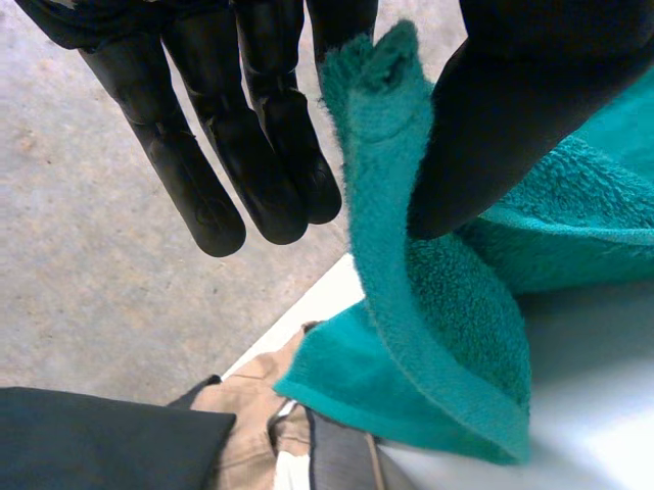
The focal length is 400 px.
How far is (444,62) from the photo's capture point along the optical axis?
0.728 meters

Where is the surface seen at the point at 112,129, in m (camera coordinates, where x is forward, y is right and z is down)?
(0.550, -0.297, -0.165)

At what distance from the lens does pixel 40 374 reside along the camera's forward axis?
20.60 inches

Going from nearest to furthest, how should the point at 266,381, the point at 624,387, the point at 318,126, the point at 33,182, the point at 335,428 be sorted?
1. the point at 624,387
2. the point at 335,428
3. the point at 266,381
4. the point at 33,182
5. the point at 318,126

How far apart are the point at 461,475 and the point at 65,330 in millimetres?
536

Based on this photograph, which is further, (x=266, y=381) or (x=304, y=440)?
(x=266, y=381)

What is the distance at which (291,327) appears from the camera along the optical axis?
0.553 metres

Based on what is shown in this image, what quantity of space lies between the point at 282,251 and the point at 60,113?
1.161 ft

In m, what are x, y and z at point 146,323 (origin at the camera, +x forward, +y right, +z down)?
(0.565, -0.257, 0.106)

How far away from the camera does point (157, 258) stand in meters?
0.570

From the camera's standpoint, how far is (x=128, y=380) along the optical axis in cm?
55.8

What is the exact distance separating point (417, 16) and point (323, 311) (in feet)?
1.822

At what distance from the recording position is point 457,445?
0.206m

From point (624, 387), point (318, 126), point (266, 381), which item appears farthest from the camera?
point (318, 126)

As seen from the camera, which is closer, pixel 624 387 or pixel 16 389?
pixel 624 387

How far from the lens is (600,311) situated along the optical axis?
216 millimetres

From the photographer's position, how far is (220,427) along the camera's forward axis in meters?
0.299

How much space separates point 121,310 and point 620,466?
567mm

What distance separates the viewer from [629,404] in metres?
0.169

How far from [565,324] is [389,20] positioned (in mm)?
636

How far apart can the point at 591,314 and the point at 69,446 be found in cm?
33.2

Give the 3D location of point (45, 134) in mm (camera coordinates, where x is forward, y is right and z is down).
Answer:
(523, -372, -151)
